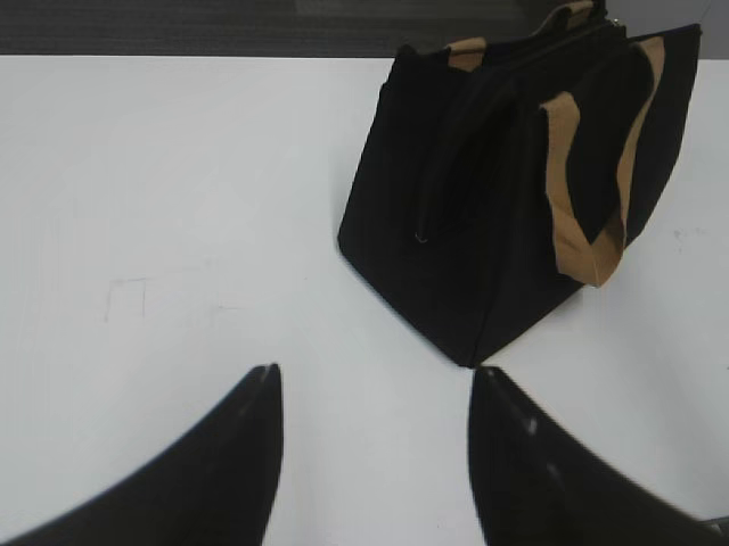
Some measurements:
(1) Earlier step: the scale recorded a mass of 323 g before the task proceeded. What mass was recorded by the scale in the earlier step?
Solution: The scale recorded a mass of 323 g.
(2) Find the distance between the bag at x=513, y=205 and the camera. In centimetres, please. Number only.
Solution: 30.9
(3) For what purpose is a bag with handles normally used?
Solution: Carrying items
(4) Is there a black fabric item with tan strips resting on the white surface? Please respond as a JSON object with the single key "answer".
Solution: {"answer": "yes"}
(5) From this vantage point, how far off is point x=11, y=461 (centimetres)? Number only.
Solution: 33.5
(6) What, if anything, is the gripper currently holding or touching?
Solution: The gripper is not holding or touching any object.
